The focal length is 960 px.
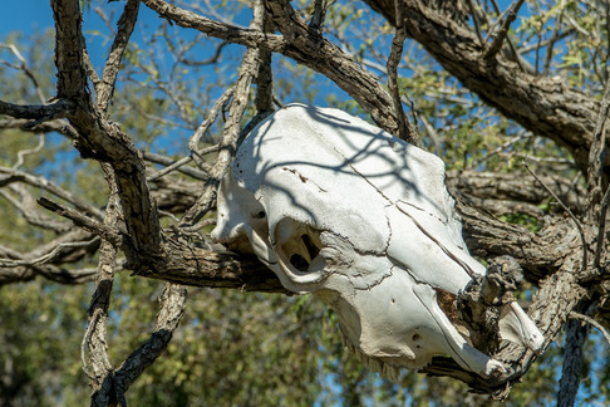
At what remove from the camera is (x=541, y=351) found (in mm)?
3234

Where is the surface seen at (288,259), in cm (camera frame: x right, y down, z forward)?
(-6, 20, 336)

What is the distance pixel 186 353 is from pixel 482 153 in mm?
3490

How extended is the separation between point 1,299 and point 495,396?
534 inches

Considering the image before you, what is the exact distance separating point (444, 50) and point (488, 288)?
2.48 metres

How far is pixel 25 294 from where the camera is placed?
47.0 ft

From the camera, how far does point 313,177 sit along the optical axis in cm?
327

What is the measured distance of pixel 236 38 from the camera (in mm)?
3511

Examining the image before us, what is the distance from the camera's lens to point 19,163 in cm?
603

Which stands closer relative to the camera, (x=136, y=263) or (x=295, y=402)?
(x=136, y=263)

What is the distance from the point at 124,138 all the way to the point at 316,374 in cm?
598

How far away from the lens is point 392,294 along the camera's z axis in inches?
123

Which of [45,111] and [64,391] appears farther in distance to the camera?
[64,391]

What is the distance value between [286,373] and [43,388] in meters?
9.64

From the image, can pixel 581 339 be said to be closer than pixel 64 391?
Yes

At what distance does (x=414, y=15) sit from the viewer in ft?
16.3

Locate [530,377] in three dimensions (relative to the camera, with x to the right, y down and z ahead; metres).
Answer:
(1.81, 1.40, 7.93)

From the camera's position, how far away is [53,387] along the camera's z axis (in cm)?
1662

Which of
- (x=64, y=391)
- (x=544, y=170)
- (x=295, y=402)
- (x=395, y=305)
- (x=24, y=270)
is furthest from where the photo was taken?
(x=64, y=391)

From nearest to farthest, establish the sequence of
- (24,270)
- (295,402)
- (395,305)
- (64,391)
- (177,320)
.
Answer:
(395,305) → (177,320) → (24,270) → (295,402) → (64,391)

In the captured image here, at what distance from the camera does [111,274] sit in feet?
11.6

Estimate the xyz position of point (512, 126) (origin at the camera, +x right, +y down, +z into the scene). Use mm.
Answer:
(1556, -582, 7326)

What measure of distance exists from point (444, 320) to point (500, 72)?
233 cm
